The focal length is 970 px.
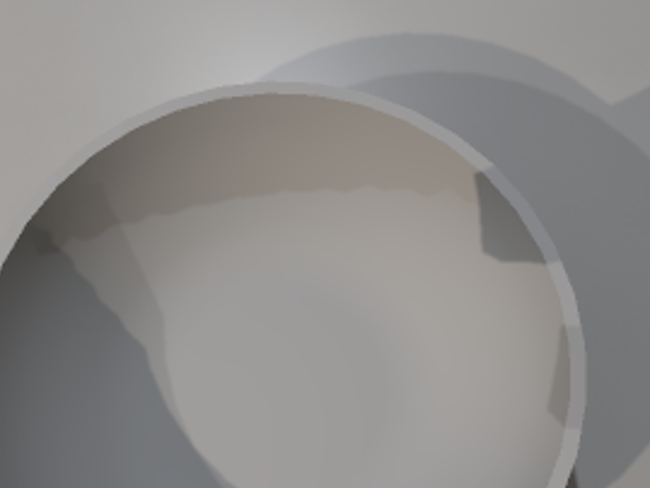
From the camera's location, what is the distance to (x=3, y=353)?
0.651 feet

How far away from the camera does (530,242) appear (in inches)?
7.83

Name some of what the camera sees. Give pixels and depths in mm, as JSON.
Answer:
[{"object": "bowl", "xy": [271, 385], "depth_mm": 219}]

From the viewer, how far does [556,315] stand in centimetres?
19.3

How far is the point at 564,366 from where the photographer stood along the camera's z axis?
7.45 inches

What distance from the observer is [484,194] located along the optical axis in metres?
0.21

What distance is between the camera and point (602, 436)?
0.22 meters
